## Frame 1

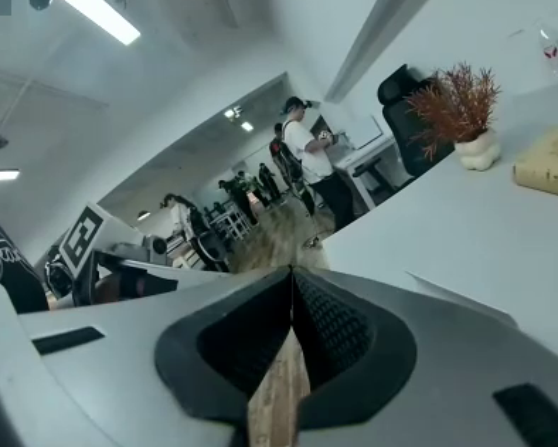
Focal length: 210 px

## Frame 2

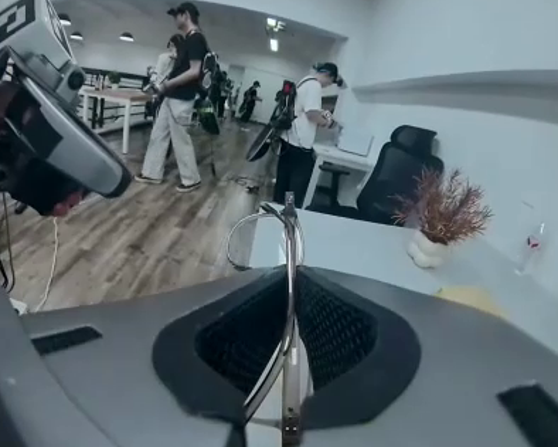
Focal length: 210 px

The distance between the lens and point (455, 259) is 0.59 m.
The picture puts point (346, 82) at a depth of 2.20 m.
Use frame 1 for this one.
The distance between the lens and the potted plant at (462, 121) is 0.34 m.
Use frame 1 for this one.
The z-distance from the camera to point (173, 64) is 2.37 m.
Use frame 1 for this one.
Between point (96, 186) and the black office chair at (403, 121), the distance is 4.27 m.
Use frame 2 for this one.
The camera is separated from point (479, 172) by 0.77 m.
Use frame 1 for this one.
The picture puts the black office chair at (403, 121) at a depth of 1.15 m.
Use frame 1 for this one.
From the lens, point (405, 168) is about 1.33 m away.
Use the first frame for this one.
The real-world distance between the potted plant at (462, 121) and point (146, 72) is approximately 3.74 m.
